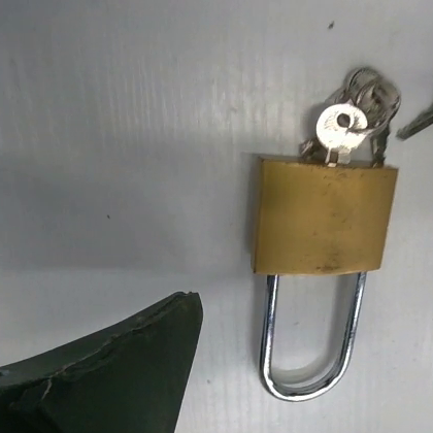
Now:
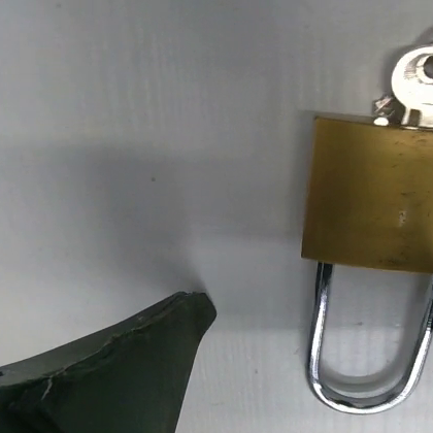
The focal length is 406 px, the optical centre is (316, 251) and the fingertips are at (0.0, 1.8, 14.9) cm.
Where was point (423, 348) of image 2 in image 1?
[351, 337]
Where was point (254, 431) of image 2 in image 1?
out of view
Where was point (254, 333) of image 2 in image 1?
[205, 346]
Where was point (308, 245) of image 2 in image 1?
[259, 262]
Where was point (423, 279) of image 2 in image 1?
[344, 279]
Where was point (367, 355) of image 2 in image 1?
[303, 349]
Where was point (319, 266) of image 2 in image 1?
[268, 278]
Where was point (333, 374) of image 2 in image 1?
[278, 370]
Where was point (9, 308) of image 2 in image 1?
out of view
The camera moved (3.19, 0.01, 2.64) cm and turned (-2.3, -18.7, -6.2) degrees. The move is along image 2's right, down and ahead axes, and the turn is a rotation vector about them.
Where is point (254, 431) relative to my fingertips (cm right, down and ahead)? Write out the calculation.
Same point in image 1: out of view, so can't triangulate
Depth by eye ~ 17.9 cm
Right of the camera = (x - centre x) * depth / focal length = (254 - 316) * 17.9 / 406 = -2.7 cm
Down from the camera = (y - centre y) * depth / focal length = (431 - 251) * 17.9 / 406 = 7.9 cm
Offset = (right, down, depth) - fingertips = (-2.7, 7.9, 17.9) - (0.0, 1.8, 14.9) = (-2.7, 6.1, 3.0) cm
Would closing now pinch that exact spot? no
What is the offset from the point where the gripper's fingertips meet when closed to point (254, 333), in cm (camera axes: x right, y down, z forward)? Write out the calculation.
Same point in image 1: (205, 346)
Lens distortion: small
Without the rotation = (205, 346) rotated by (2.3, 18.7, 6.2) degrees = (332, 321)
Shift in x = 332 - 254 = 78 px
Pixels from centre = 332 - 316 = 16 px
Depth = (focal length * move right - pixels from centre * move ahead) / shift = (406 * 3.19 - 16 * 2.64) / 78 = (1295.14 - 42.24) / 78 = 1252.9 / 78 = 16.1 cm
Right of the camera = (x - centre x) * depth / focal length = (254 - 316) * 16.1 / 406 = -2.5 cm
Down from the camera = (y - centre y) * depth / focal length = (333 - 251) * 16.1 / 406 = 3.3 cm
Offset = (right, down, depth) - fingertips = (-2.5, 3.3, 16.1) - (0.0, 1.8, 14.9) = (-2.5, 1.5, 1.2) cm
Would closing now pinch that exact spot? no
